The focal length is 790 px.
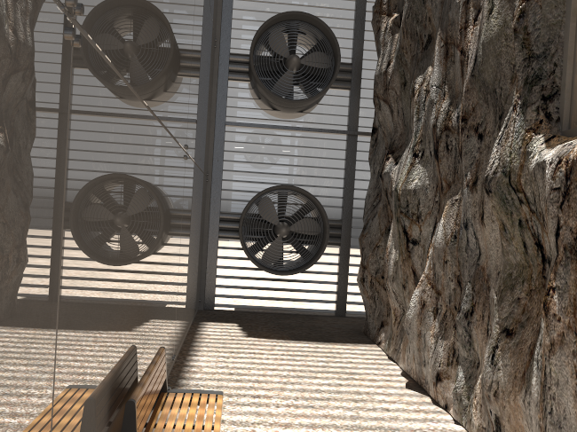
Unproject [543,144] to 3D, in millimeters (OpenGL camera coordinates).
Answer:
(1841, 518, -5637)

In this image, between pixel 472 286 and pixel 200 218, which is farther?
pixel 200 218

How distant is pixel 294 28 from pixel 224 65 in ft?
4.92

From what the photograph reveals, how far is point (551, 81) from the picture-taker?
5847 mm

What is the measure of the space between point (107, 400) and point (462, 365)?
4.27 meters

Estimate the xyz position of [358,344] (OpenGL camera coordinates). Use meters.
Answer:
(1.06, -1.96, -11.92)

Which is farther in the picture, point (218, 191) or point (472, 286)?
point (218, 191)

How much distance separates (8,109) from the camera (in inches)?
86.3

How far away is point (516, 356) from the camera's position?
19.8ft

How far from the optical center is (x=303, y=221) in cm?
1423

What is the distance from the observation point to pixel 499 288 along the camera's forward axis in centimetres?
654

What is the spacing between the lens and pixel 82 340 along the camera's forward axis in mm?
3457

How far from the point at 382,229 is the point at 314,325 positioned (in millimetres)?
2560

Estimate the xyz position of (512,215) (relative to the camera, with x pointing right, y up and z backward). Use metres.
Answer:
(1.76, 0.01, -6.13)

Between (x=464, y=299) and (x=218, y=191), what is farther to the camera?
(x=218, y=191)

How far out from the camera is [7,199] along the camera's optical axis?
7.31 ft

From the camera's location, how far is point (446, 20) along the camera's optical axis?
352 inches

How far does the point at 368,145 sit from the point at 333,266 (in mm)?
2489

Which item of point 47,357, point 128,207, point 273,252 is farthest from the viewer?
point 273,252

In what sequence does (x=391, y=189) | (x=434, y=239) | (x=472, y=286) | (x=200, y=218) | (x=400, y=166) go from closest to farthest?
(x=472, y=286)
(x=434, y=239)
(x=400, y=166)
(x=391, y=189)
(x=200, y=218)

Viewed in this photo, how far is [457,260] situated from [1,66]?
642cm

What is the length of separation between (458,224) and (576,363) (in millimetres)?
3320

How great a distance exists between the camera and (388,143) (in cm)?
1289
